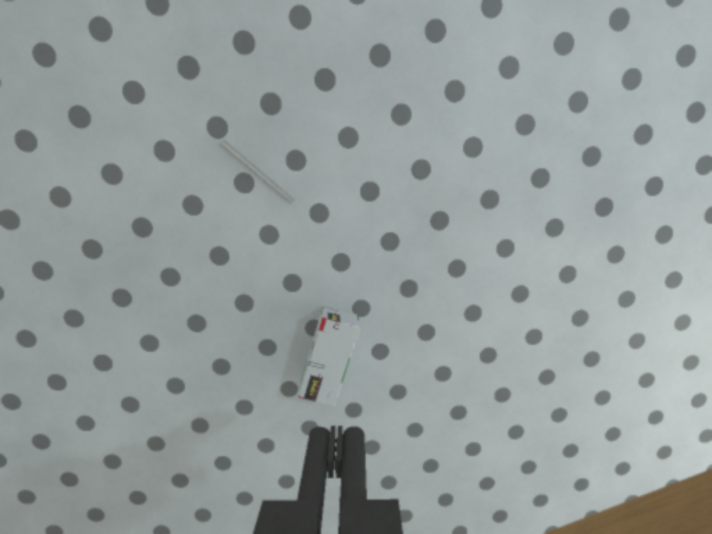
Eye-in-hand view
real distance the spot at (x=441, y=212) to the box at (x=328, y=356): 126 millimeters
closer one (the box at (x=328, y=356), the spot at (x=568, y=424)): the box at (x=328, y=356)
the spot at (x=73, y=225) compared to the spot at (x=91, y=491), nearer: the spot at (x=73, y=225)
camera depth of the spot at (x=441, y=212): 256 millimeters
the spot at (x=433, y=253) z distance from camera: 262 millimeters
